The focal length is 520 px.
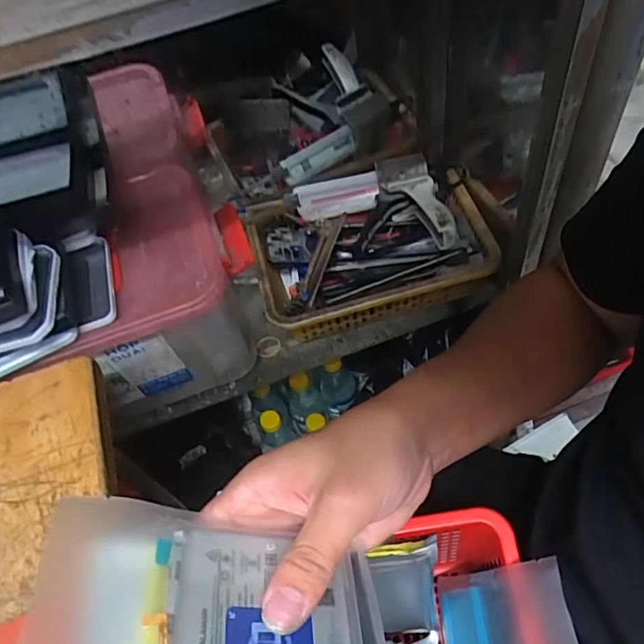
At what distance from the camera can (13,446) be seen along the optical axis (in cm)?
37.4

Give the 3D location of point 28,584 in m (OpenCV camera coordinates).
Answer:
(-0.177, 0.161, 0.316)

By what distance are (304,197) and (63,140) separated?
0.228 metres

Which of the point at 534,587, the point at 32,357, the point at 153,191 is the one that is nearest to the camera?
the point at 534,587

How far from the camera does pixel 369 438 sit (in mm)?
244

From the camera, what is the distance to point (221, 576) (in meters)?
0.224

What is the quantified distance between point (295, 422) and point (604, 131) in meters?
0.681

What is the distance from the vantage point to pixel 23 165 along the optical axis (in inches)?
19.72

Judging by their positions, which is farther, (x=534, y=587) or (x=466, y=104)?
(x=466, y=104)

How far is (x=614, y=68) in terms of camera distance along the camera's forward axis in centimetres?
36.8

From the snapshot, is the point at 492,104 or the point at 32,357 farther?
the point at 492,104

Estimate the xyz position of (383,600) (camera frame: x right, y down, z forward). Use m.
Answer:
(0.042, 0.190, 0.332)

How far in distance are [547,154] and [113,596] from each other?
0.404 m

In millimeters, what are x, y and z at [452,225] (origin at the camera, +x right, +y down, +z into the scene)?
(125, -88, 504)

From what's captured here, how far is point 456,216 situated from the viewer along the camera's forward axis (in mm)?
599

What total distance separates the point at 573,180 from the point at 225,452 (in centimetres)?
62.3

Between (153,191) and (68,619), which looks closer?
(68,619)

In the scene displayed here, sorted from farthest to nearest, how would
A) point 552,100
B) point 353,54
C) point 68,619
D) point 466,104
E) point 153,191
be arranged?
1. point 353,54
2. point 466,104
3. point 153,191
4. point 552,100
5. point 68,619

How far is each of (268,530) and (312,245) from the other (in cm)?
41.9

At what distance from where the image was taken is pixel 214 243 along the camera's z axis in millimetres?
508

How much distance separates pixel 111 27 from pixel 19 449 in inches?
10.63

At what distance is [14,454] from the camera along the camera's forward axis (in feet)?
1.215

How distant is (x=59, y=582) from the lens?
19.7 cm
